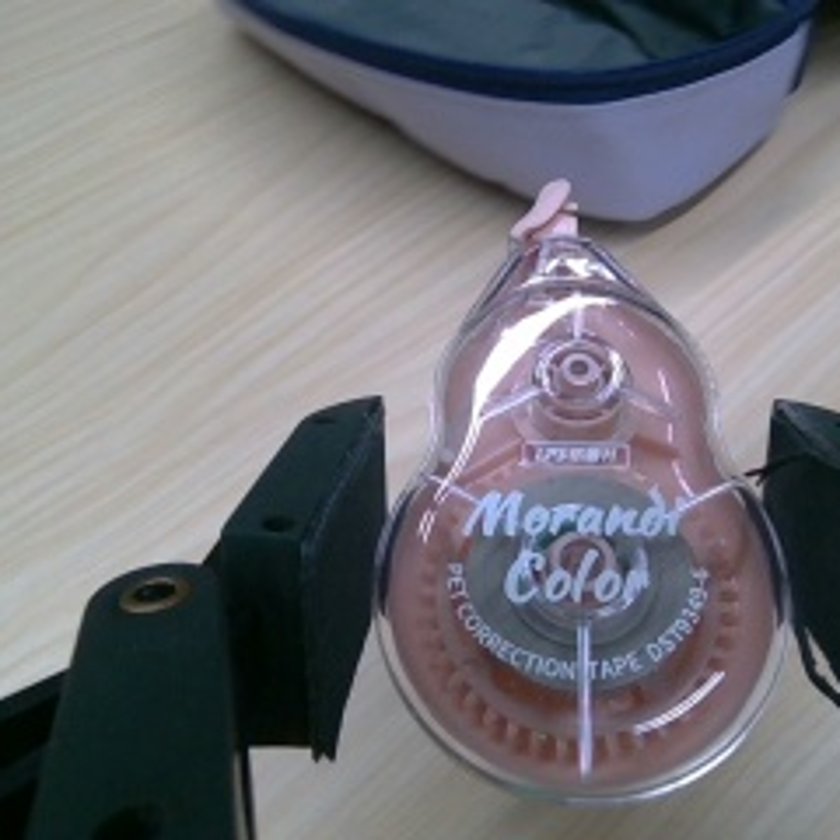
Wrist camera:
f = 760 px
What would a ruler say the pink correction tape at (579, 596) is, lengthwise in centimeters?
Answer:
5.9 centimetres.
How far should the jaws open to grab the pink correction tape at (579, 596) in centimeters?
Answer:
4.1 centimetres.
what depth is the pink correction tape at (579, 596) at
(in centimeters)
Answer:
7.6 centimetres.
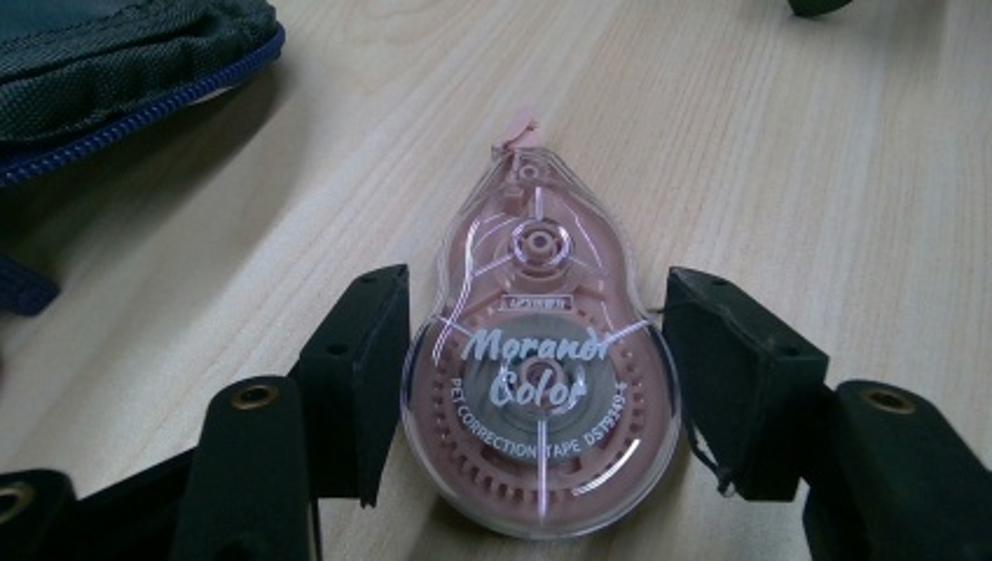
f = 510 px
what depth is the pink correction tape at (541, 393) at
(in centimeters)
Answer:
7.6 centimetres.
